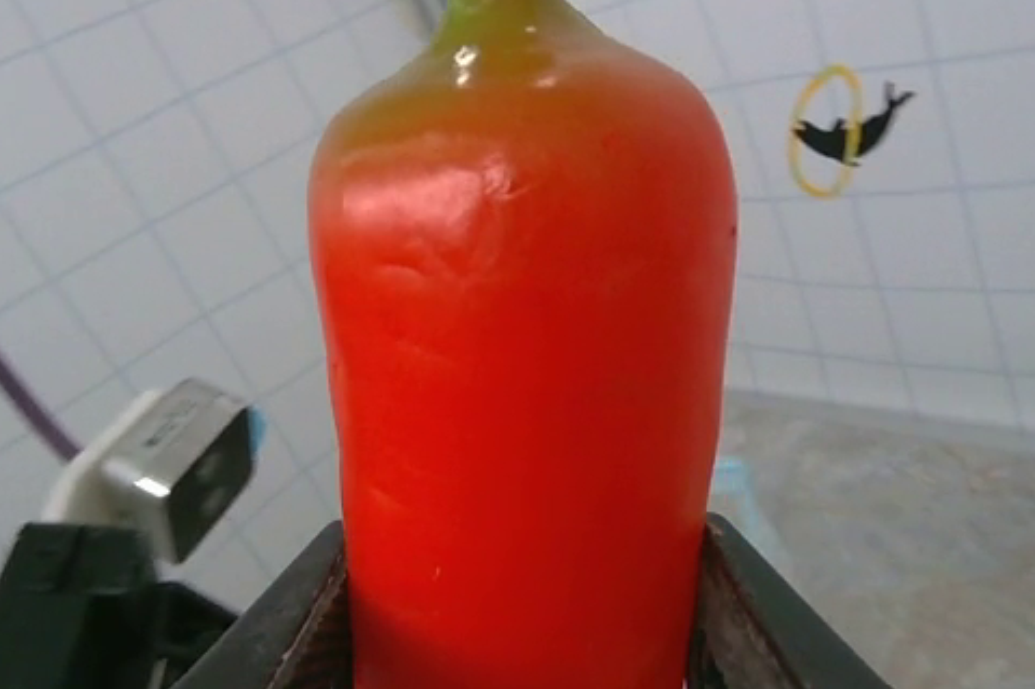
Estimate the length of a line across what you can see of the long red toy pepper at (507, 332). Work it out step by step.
Physical span ≈ 3.7 cm
Opposite edges: (325, 332), (727, 332)
Span in the image = 727 − 325 = 402 px
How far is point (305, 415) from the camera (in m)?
0.730
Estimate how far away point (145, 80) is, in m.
0.644
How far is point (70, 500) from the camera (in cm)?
22.6
